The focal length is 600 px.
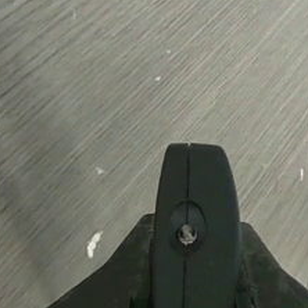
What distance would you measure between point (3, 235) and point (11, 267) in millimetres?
12

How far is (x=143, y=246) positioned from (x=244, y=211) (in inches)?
8.13

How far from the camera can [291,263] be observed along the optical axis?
0.381 metres

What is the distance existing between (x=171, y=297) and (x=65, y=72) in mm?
121

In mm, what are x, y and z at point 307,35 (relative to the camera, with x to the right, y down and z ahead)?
(88, -68, 339)

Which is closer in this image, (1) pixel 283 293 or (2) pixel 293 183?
(1) pixel 283 293

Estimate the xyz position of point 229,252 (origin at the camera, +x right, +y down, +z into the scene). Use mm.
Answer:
(12, 15, 92)

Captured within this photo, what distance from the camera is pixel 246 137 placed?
0.988 feet

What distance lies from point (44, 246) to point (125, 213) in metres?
0.041

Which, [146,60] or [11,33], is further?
[146,60]

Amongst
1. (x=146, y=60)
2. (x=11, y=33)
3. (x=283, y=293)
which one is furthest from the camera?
(x=146, y=60)

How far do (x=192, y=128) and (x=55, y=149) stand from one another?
0.079m

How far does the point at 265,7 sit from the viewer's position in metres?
0.293

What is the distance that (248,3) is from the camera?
281 mm

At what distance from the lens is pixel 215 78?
0.269 metres

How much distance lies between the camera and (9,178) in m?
0.186

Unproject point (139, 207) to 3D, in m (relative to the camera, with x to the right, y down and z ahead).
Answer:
(-0.005, 0.021, 0.241)

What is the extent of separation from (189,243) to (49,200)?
0.377 ft

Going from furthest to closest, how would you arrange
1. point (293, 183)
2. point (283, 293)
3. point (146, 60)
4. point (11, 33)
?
point (293, 183)
point (146, 60)
point (11, 33)
point (283, 293)

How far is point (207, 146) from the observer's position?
4.10 inches

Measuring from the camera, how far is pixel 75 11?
0.195m

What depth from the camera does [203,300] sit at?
0.288ft
